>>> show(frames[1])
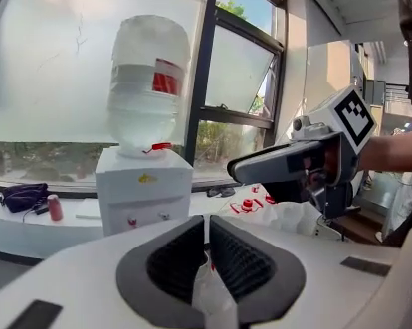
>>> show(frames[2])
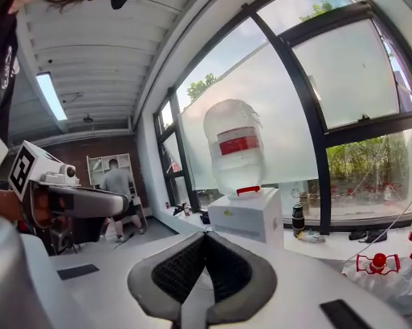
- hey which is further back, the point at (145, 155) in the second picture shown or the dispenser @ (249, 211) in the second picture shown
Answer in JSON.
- {"answer": "point at (145, 155) in the second picture shown"}
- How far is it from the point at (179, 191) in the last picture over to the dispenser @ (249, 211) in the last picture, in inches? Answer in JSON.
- {"answer_in": 82.4}
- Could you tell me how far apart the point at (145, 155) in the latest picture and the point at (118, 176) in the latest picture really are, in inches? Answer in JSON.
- {"answer_in": 31.4}
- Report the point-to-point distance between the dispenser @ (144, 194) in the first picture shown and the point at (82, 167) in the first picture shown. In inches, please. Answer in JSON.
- {"answer_in": 32.0}
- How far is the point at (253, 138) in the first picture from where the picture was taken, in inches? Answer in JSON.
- {"answer_in": 62.2}
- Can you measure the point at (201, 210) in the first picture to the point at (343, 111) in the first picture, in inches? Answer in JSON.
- {"answer_in": 41.4}
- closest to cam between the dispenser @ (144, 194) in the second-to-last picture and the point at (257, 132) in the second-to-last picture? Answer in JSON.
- {"answer": "dispenser @ (144, 194) in the second-to-last picture"}
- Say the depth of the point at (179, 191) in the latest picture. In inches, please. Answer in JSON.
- {"answer_in": 93.8}
